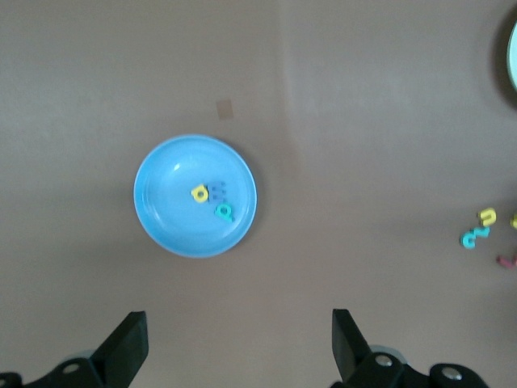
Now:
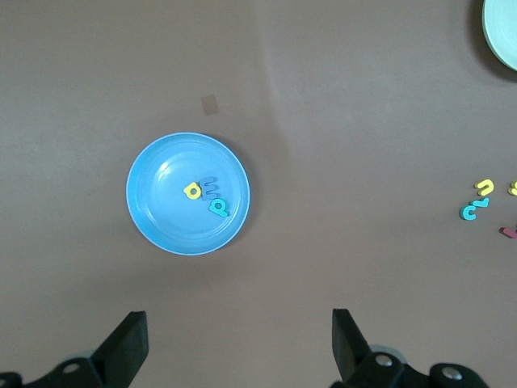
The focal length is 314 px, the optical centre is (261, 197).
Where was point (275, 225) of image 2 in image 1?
[278, 234]
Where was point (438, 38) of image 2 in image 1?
[460, 65]
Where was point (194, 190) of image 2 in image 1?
[201, 193]
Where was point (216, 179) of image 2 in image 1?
[224, 184]
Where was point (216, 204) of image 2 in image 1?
[222, 209]
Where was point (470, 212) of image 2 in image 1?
[470, 240]
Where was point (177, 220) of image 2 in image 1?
[181, 220]
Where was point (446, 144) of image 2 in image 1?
[455, 171]
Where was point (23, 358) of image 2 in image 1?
[19, 338]
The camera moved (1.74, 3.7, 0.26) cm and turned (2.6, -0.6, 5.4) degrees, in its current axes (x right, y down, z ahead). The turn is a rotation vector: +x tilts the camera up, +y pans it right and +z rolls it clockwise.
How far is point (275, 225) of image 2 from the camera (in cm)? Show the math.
In image 1: (278, 234)
Lens distortion: small
With the camera's turn undone = (278, 234) rotated by (-2.6, 0.6, -5.4) degrees = (286, 247)
Parallax in y = 247 - 225 = 22 px
Pixels from centre = 247 - 197 = 50 px
Depth = (focal length * move down - pixels from centre * move ahead) / parallax = (314 * 3.7 - 50 * 0.26) / 22 = (1161.8 - 13) / 22 = 1148.8 / 22 = 52.2 cm
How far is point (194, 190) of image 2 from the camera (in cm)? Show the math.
In image 1: (201, 193)
Lens distortion: small
With the camera's turn undone = (201, 193) rotated by (-2.6, 0.6, -5.4) degrees = (205, 213)
Parallax in y = 213 - 190 = 23 px
Pixels from centre = 213 - 197 = 16 px
Depth = (focal length * move down - pixels from centre * move ahead) / parallax = (314 * 3.7 - 16 * 0.26) / 23 = (1161.8 - 4.16) / 23 = 1157.64 / 23 = 50.3 cm
